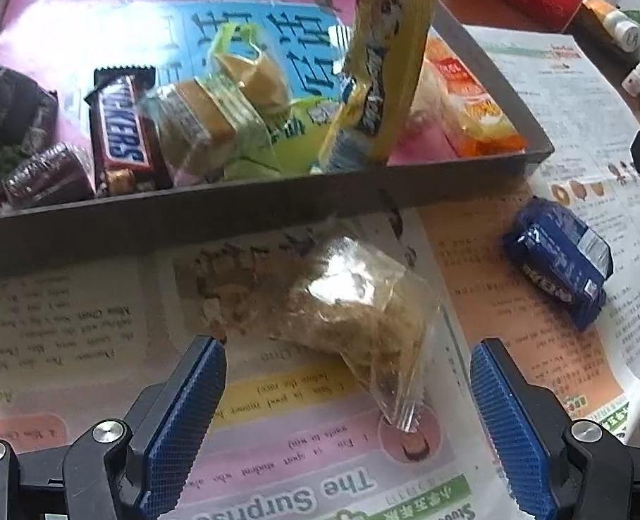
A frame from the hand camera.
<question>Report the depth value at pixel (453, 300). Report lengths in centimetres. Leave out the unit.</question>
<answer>19.8</answer>
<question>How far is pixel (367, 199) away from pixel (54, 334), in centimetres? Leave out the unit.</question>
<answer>14.2</answer>
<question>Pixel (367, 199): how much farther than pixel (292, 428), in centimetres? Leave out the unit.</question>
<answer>4.1</answer>
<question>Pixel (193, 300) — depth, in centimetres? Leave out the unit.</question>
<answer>16.3</answer>
